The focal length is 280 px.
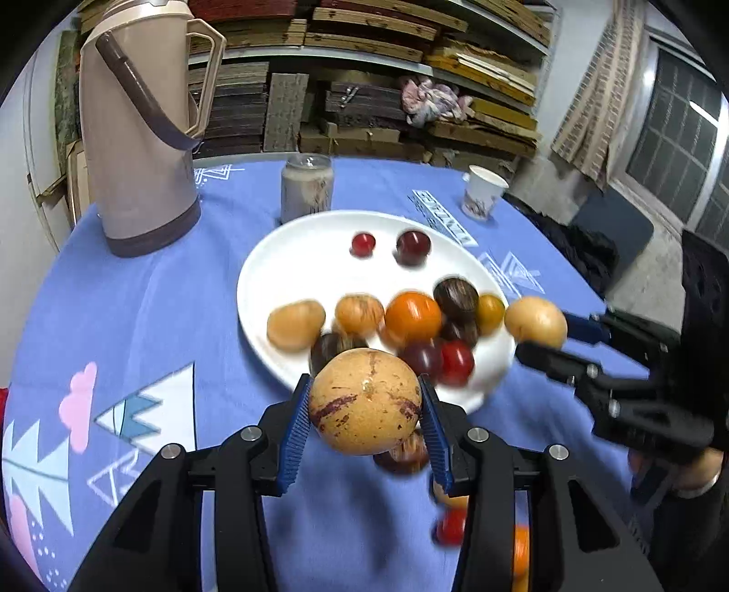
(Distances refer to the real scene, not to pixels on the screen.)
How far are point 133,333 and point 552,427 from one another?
1.352ft

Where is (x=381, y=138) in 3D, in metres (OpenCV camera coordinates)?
(0.077, -0.825, 1.168)

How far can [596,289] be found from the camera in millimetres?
818

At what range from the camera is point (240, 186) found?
39.7 centimetres

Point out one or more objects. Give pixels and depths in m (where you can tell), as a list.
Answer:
- blue tablecloth [137,296]: 0.227 m
- white plate [292,255]: 0.279 m
- beige thermos [137,137]

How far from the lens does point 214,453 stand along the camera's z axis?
71mm

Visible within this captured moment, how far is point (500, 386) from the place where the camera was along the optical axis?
0.234m

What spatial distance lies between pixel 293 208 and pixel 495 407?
0.304 metres

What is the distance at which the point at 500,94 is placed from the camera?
3.395 ft

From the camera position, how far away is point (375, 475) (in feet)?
0.554

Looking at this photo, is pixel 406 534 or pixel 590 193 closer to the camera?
pixel 406 534

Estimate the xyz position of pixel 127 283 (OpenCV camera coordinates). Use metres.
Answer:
(-0.274, -0.031, 0.236)

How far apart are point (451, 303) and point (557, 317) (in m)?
0.094

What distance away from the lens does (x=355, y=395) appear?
3.63 inches

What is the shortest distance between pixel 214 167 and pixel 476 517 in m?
0.587

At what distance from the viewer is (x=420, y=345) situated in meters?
0.191

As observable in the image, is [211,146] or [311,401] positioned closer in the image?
[311,401]
